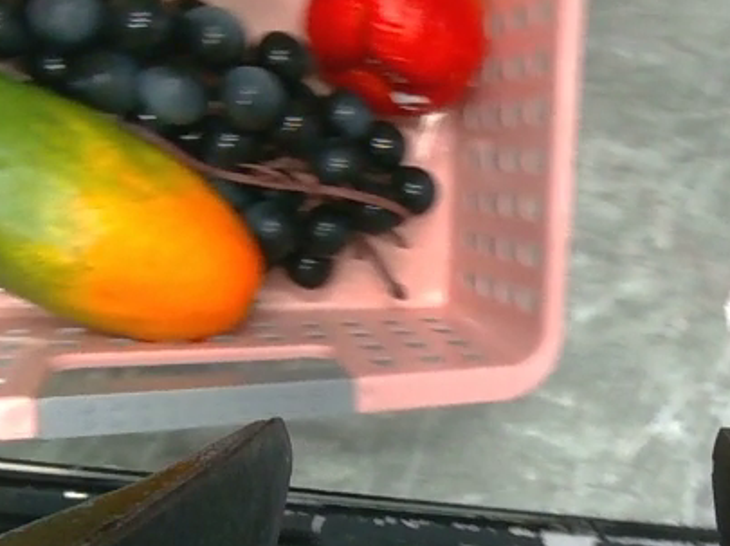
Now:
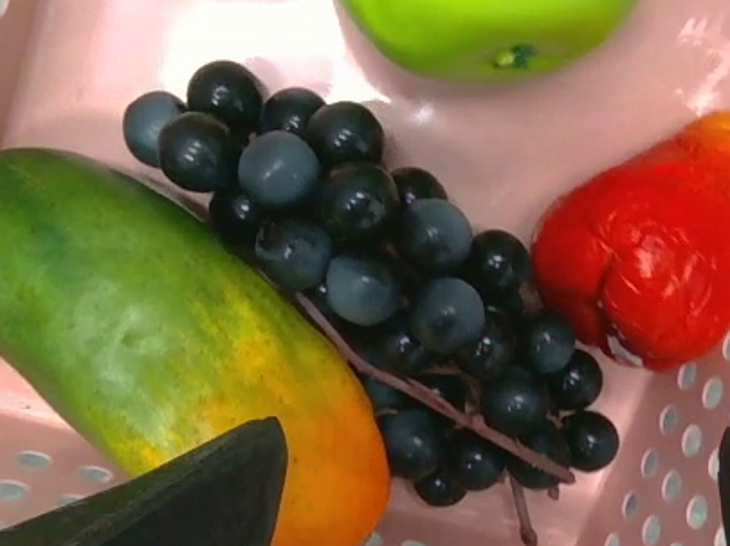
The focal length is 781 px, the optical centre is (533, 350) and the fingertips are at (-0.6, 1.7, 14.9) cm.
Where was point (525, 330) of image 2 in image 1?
[324, 108]
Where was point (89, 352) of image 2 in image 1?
out of view
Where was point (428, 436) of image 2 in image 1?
[279, 216]
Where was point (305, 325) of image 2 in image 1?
[141, 141]
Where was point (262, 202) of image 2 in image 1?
[63, 45]
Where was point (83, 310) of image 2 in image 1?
out of view
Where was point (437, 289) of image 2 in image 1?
[233, 76]
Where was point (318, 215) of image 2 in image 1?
[113, 40]
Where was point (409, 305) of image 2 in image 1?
[219, 102]
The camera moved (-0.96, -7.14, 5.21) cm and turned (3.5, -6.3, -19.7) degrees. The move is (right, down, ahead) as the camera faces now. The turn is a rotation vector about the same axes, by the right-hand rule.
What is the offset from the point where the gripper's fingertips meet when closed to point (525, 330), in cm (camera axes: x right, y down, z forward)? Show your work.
Same point in image 1: (324, 108)
Lens distortion: small
Without the rotation = (324, 108) rotated by (-3.5, 6.3, 19.7) degrees = (497, 123)
Disparity in y = 123 - 330 = -207 px
Pixels from centre = 123 - 350 = -227 px
Depth = (focal length × move down - pixels from centre × move ahead) / disparity = (781 × (-7.14) - (-227) × 5.21) / (-207) = (-5576.34 - (-1182.67)) / (-207) = -4393.67 / (-207) = 21.2 cm
Right of the camera = (x - centre x) × depth / focal length = (525 - 533) × 21.2 / 781 = -0.2 cm
Down from the camera = (y - centre y) × depth / focal length = (330 - 350) × 21.2 / 781 = -0.5 cm
Offset = (right, down, depth) - fingertips = (-0.2, -0.5, 21.2) - (-0.6, 1.7, 14.9) = (0.4, -2.2, 6.3) cm
Between the fingers? no
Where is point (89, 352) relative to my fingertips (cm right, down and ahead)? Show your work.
Same point in image 1: out of view, so can't triangulate
Depth by eye ≈ 15.7 cm
Right of the camera = (x - centre x) × depth / focal length = (89 - 533) × 15.7 / 781 = -8.9 cm
Down from the camera = (y - centre y) × depth / focal length = (352 - 350) × 15.7 / 781 = 0.0 cm
Offset = (right, down, depth) - fingertips = (-8.9, 0.0, 15.7) - (-0.6, 1.7, 14.9) = (-8.3, -1.7, 0.8) cm
Between the fingers? no
